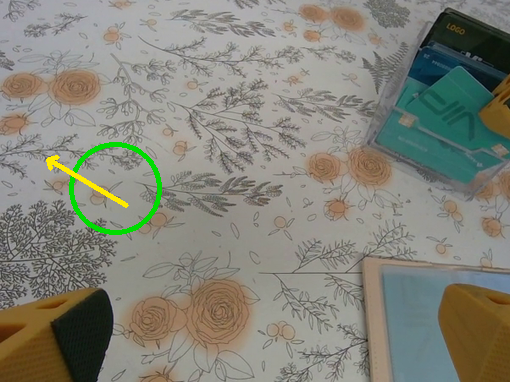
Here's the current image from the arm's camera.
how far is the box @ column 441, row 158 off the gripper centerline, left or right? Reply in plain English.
The TCP must translate sideways to align with the box @ column 441, row 158, by 0.143 m right.

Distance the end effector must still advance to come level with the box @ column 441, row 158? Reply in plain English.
Only counting the approach direction, the box @ column 441, row 158 is forward of the fingertip plane by 0.194 m.

